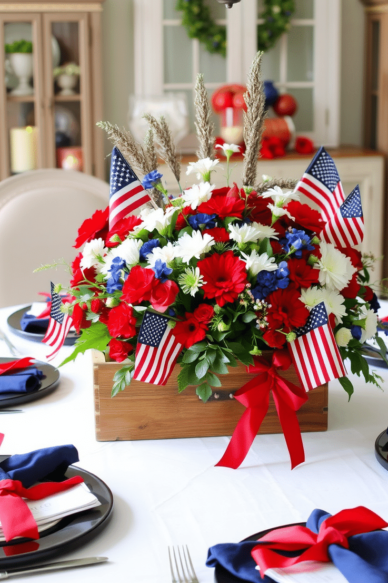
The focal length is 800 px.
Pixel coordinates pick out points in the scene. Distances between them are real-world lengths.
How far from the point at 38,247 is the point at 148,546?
1.38 m

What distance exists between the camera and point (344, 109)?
4.31m

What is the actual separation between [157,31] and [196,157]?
0.65 m

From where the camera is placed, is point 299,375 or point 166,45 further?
point 166,45

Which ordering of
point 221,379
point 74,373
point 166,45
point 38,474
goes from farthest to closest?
point 166,45
point 74,373
point 221,379
point 38,474

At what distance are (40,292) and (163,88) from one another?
7.42ft

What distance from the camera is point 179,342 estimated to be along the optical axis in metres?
1.12

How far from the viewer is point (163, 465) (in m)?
1.11

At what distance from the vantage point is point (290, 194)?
3.98 ft

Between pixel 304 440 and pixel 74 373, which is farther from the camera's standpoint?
pixel 74 373

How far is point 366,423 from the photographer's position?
4.11 feet

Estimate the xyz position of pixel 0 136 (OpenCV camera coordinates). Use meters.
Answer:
(-0.88, -0.71, 3.63)

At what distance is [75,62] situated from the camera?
12.0 ft

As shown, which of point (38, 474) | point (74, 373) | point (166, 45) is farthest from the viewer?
point (166, 45)

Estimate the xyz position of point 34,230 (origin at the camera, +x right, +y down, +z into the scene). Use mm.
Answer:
(-431, -166, 2162)

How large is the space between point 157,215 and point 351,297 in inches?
12.3

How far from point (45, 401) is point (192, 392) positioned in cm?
31

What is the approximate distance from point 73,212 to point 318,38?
2.31 m

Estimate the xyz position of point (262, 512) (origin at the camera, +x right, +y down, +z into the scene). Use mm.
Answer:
(83, 266, 974)

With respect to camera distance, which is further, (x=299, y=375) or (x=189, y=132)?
(x=189, y=132)

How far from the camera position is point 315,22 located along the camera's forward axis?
3.98 metres

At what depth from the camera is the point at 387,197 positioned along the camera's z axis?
4.11 m

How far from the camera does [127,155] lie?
124 centimetres
